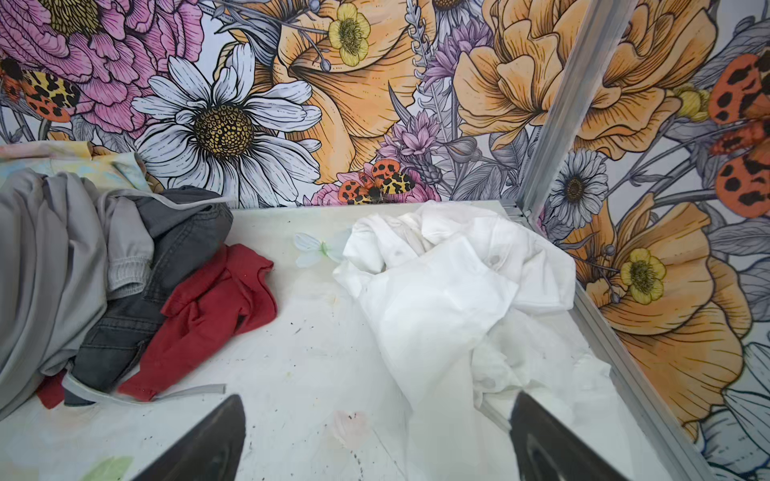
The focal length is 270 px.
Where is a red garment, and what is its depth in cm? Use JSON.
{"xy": [220, 304], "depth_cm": 32.9}
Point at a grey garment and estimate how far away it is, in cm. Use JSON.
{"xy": [188, 234], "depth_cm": 33.6}
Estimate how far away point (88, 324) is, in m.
0.282
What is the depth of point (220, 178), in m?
0.515
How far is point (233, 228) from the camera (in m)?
0.479
